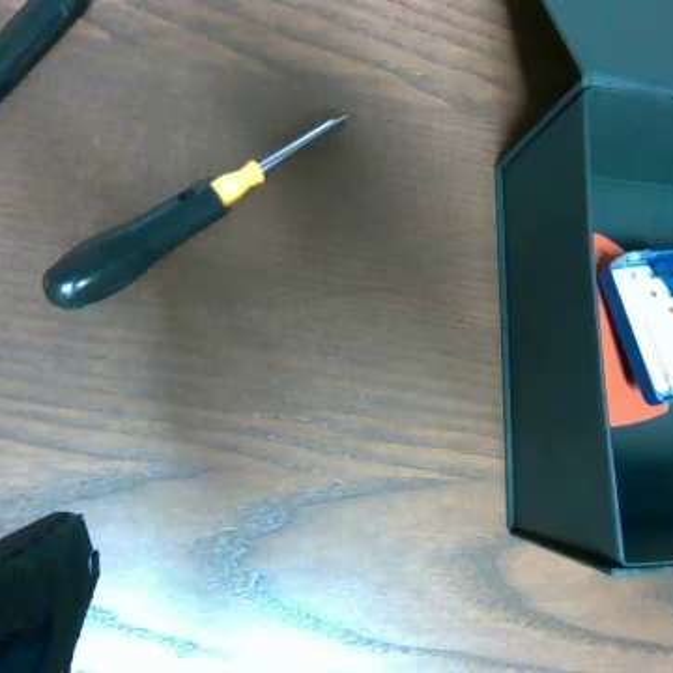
- the screwdriver at <107, 262> camera distance: 238 mm
- fingertip-to-screwdriver at <107, 262> lateral offset: 111 mm to the left
